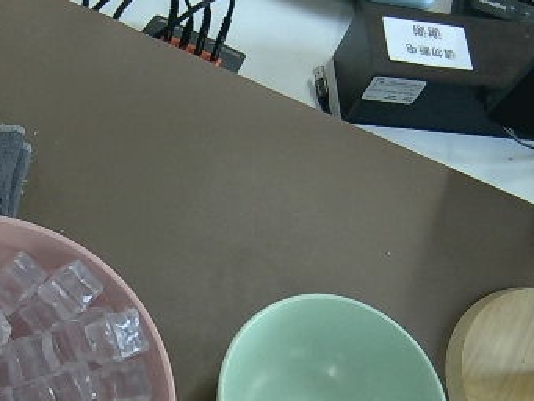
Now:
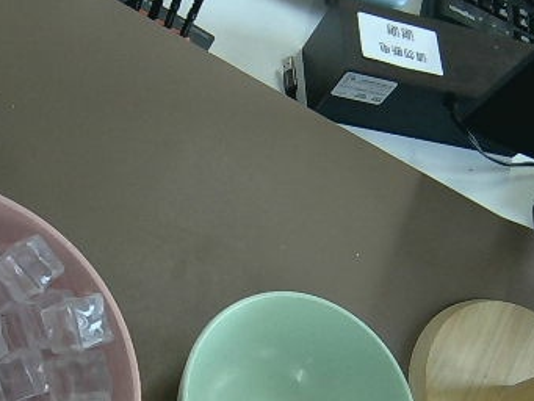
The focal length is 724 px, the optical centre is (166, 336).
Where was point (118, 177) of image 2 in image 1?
[155, 199]
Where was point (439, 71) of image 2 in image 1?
[468, 66]
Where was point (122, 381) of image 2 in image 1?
[159, 385]
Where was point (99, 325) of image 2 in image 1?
[136, 336]
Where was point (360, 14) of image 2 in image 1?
[386, 19]
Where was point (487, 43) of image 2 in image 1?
[518, 32]
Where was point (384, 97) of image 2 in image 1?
[415, 97]
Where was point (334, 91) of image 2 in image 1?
[364, 95]
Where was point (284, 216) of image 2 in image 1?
[315, 222]
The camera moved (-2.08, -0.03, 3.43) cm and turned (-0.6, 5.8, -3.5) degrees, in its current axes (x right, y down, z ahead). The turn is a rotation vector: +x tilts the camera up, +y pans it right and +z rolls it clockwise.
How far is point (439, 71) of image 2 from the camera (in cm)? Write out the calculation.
In image 1: (468, 66)
Lens distortion: small
With the camera's turn undone = (468, 66) rotated by (0.6, -5.8, 3.5) degrees = (402, 84)
Disparity in x = 402 - 439 = -37 px
Pixels from centre = 402 - 166 = 236 px
Depth = (focal length * move right - pixels from centre * move ahead) / disparity = (724 * (-2.08) - 236 * 3.43) / (-37) = (-1505.92 - 809.48) / (-37) = -2315.4 / (-37) = 62.6 cm
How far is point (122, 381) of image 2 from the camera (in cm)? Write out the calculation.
In image 1: (159, 385)
Lens distortion: small
With the camera's turn undone = (159, 385) rotated by (0.6, -5.8, 3.5) degrees = (83, 375)
Disparity in x = 83 - 122 = -39 px
Pixels from centre = 83 - 166 = -83 px
Depth = (focal length * move right - pixels from centre * move ahead) / disparity = (724 * (-2.08) - (-83) * 3.43) / (-39) = (-1505.92 - (-284.69)) / (-39) = -1221.23 / (-39) = 31.3 cm
